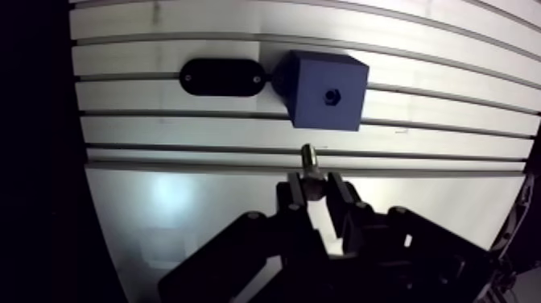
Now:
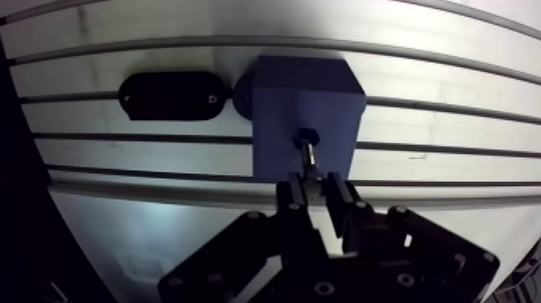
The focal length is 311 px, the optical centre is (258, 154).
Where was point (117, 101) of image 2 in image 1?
[176, 80]
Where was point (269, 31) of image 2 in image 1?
[299, 32]
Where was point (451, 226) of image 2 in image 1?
[432, 195]
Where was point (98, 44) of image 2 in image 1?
[165, 34]
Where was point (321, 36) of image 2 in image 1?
[333, 38]
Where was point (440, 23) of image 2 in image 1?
[412, 31]
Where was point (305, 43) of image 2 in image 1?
[322, 43]
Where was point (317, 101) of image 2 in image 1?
[340, 71]
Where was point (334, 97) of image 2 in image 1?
[350, 68]
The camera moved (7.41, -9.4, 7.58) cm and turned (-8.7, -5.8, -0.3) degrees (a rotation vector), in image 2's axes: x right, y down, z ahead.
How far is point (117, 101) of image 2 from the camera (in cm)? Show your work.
Same point in image 1: (176, 80)
Lens distortion: too large to triangulate
Estimated depth ≈ 28.3 cm
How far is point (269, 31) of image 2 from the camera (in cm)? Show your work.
Same point in image 1: (299, 32)
Lens distortion: too large to triangulate
Estimated depth ≈ 23.8 cm
